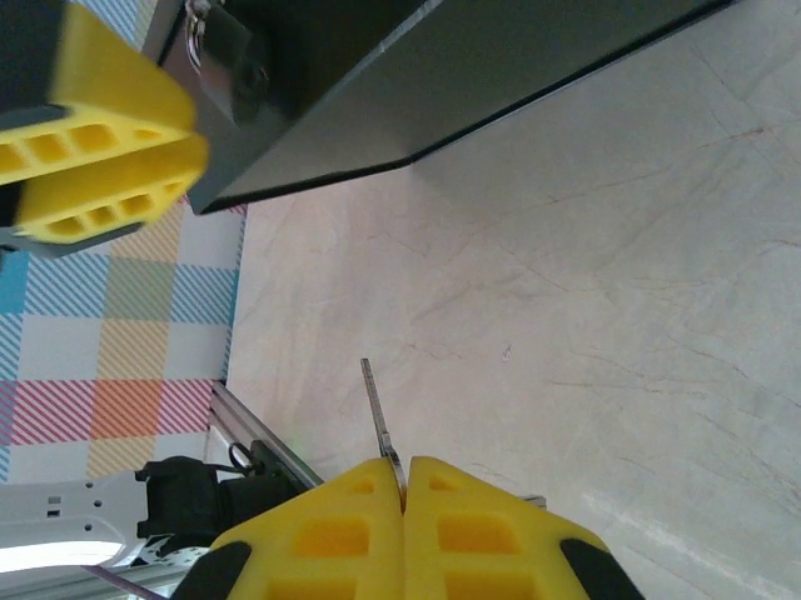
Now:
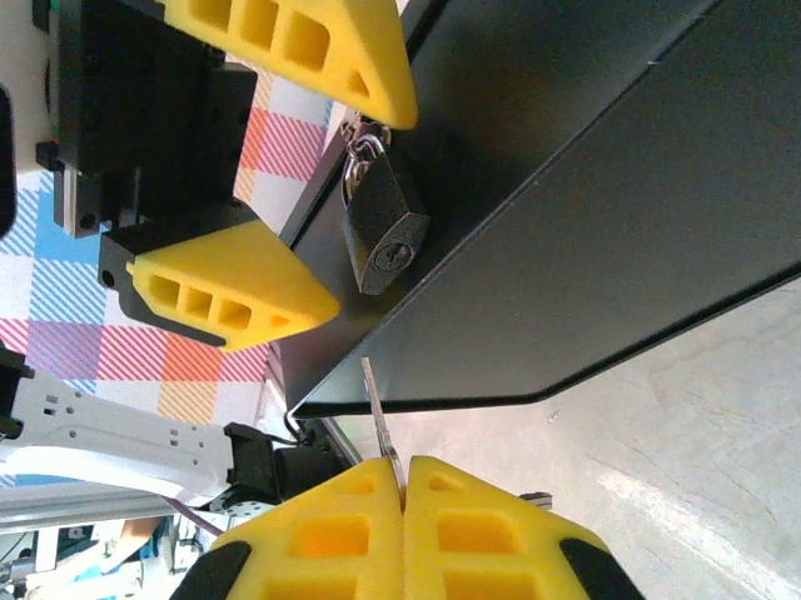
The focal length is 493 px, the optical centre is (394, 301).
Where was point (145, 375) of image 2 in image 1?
[70, 435]
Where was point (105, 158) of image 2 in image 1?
out of view
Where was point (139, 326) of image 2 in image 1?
[61, 379]
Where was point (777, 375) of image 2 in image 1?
[715, 228]
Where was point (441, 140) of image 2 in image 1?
moved
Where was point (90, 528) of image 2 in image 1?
out of view
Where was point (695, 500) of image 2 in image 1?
[662, 386]
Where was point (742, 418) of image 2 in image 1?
[691, 282]
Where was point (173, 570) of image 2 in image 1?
out of view
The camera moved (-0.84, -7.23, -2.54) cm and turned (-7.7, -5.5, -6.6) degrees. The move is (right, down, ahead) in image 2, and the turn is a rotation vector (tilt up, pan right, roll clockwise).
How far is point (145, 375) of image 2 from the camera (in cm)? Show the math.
Match in image 1: (70, 435)
Lens distortion: small
Corrected for the turn = (70, 435) rotated by (7.7, 5.5, 6.6) degrees = (131, 328)
Shift in y = 328 − 375 = -47 px
Pixels from centre = 328 − 301 = 27 px
Depth = (focal length × move down − pixels from centre × move ahead) / shift = (493 × (-7.23) − 27 × (-2.54)) / (-47) = (-3564.39 − (-68.58)) / (-47) = -3495.81 / (-47) = 74.4 cm
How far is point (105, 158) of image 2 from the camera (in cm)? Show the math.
Match in image 1: out of view, so can't triangulate
Depth ≈ 14.8 cm
